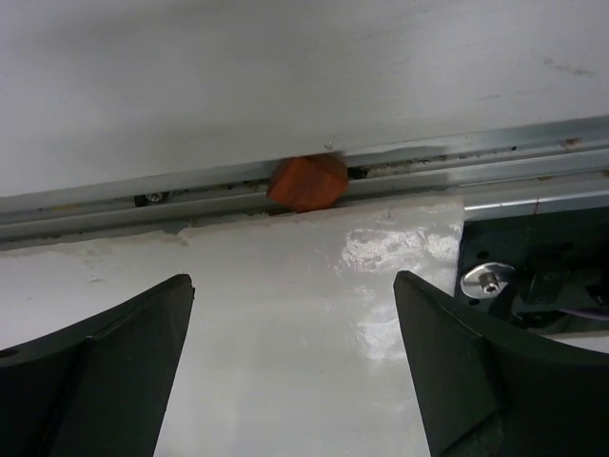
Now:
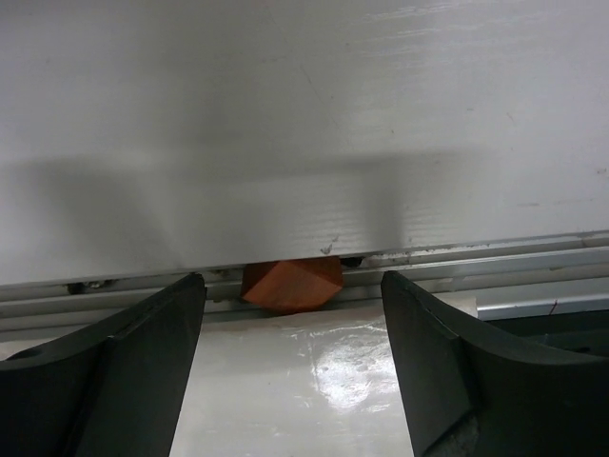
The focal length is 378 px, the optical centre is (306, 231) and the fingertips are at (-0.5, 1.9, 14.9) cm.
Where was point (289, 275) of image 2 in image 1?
[303, 174]
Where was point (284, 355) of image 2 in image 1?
[304, 252]
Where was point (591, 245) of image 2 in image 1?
[574, 150]
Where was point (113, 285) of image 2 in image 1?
[169, 198]
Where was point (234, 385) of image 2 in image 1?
[264, 284]
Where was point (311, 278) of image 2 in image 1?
[321, 176]
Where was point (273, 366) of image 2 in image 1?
[296, 261]
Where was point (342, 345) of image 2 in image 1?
[351, 240]
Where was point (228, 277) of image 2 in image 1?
[257, 188]
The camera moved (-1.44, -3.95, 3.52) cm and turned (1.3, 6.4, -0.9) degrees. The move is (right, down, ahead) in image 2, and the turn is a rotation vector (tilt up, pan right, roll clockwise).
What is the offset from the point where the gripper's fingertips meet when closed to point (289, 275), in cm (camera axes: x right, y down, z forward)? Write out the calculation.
Same point in image 1: (303, 174)
Lens distortion: small
Corrected for the turn = (303, 174) rotated by (-1.3, -6.4, 0.9) degrees = (261, 182)
Disparity in y = 182 - 275 = -93 px
Pixels from centre = 182 - 231 = -49 px
Depth = (focal length * move down - pixels from centre * move ahead) / disparity = (378 * (-3.95) - (-49) * 3.52) / (-93) = (-1493.1 - (-172.48)) / (-93) = -1320.62 / (-93) = 14.2 cm
Right of the camera = (x - centre x) * depth / focal length = (289 - 306) * 14.2 / 378 = -0.6 cm
Down from the camera = (y - centre y) * depth / focal length = (275 - 231) * 14.2 / 378 = 1.7 cm
Offset = (right, down, depth) - fingertips = (-0.6, 1.7, 14.2) - (-0.5, 1.9, 14.9) = (-0.1, -0.2, -0.7) cm
Between the fingers? yes
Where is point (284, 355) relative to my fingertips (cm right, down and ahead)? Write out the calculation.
Same point in image 1: (304, 252)
Lens distortion: small
Corrected for the turn = (304, 252) rotated by (-1.3, -6.4, 0.9) degrees = (261, 260)
Disparity in y = 260 - 355 = -95 px
Pixels from centre = 260 - 231 = 29 px
Depth = (focal length * move down - pixels from centre * move ahead) / disparity = (378 * (-3.95) - 29 * 3.52) / (-95) = (-1493.1 - 102.08) / (-95) = -1595.18 / (-95) = 16.8 cm
Right of the camera = (x - centre x) * depth / focal length = (284 - 306) * 16.8 / 378 = -1.0 cm
Down from the camera = (y - centre y) * depth / focal length = (355 - 231) * 16.8 / 378 = 5.5 cm
Offset = (right, down, depth) - fingertips = (-1.0, 5.5, 16.8) - (-0.5, 1.9, 14.9) = (-0.5, 3.6, 1.9) cm
Between the fingers? no
